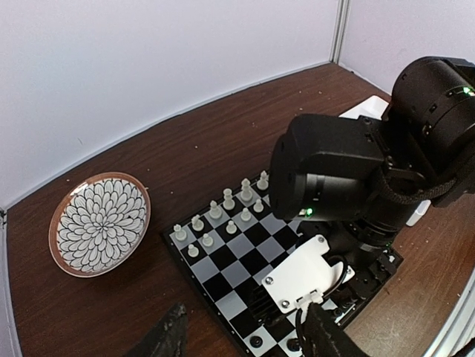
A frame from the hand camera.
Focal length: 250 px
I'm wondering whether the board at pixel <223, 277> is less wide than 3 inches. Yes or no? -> Yes.
